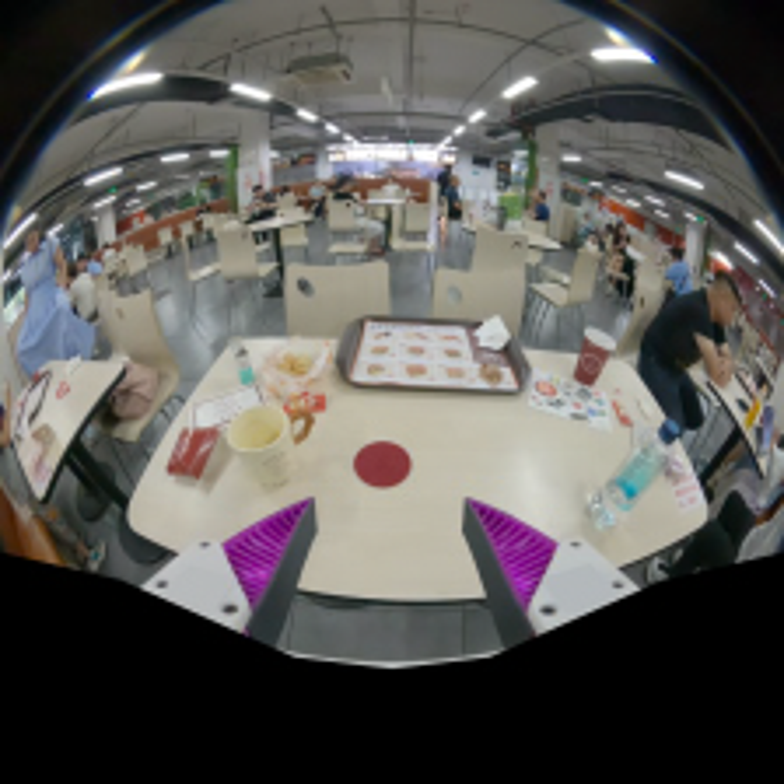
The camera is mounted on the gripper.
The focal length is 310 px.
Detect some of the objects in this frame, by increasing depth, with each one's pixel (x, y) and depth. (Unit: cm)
1. clear plastic bottle: [645, 463]; 30.5 cm
2. red round coaster: [383, 463]; 47.7 cm
3. red paper cup: [596, 348]; 58.1 cm
4. clear plastic bottle: [243, 362]; 58.5 cm
5. brown serving tray: [512, 355]; 69.8 cm
6. crumpled white napkin: [491, 334]; 75.0 cm
7. beige chair: [463, 295]; 91.1 cm
8. beige chair: [320, 302]; 94.0 cm
9. beige chair: [645, 306]; 114.9 cm
10. beige chair: [495, 250]; 166.1 cm
11. beige chair: [579, 292]; 178.0 cm
12. beige chair: [236, 250]; 198.0 cm
13. beige chair: [292, 236]; 306.6 cm
14. beige chair: [341, 211]; 318.2 cm
15. beige chair: [166, 239]; 438.5 cm

